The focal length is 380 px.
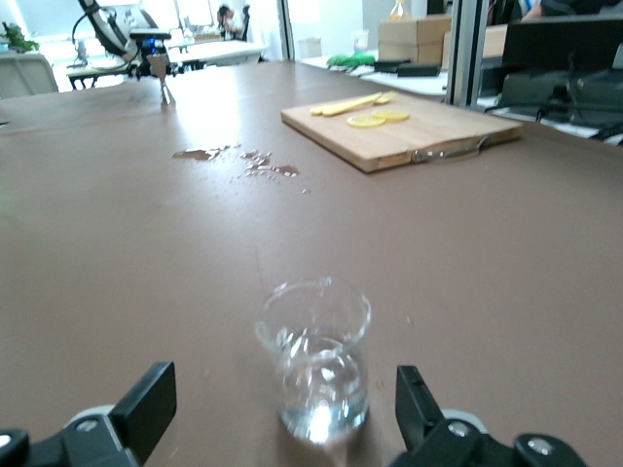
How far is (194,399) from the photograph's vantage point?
19.8 cm

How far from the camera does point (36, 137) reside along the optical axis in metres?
0.778

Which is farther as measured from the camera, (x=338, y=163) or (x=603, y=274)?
(x=338, y=163)

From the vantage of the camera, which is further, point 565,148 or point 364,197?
point 565,148

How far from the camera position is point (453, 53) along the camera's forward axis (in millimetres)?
634

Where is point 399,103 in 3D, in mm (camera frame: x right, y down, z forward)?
(151, -232, 663)

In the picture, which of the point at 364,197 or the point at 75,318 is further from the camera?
the point at 364,197

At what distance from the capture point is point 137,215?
40.2cm

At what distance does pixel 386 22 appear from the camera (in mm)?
1245

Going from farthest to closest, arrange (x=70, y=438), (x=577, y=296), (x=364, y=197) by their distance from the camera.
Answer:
(x=364, y=197) → (x=577, y=296) → (x=70, y=438)

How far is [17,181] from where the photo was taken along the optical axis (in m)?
0.541

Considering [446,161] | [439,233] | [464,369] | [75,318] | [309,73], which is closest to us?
[464,369]

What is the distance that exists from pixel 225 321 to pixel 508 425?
0.169 m

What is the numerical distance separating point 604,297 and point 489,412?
124 millimetres

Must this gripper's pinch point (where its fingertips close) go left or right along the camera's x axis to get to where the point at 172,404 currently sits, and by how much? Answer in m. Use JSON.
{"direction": "left", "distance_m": 0.045}

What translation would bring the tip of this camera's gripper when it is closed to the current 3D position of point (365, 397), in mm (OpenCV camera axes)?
(36, 21, 22)

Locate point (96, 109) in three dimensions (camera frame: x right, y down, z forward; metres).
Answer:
(-0.588, -0.341, 1.011)

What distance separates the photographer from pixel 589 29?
565mm

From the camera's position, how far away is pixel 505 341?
0.695 ft

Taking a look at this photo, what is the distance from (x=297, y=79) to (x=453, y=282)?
40.66 inches

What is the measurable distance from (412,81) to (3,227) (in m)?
0.901

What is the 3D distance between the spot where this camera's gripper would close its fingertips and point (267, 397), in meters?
0.042

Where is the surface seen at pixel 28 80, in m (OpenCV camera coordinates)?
(-1.635, -0.889, 2.140)

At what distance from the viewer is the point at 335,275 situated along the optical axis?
28.1 centimetres

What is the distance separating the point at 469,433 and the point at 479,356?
11.5cm

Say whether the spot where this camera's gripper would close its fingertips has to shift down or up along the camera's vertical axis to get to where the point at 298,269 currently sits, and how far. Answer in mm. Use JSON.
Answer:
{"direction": "up", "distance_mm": 34}

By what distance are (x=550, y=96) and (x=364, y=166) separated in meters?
0.352
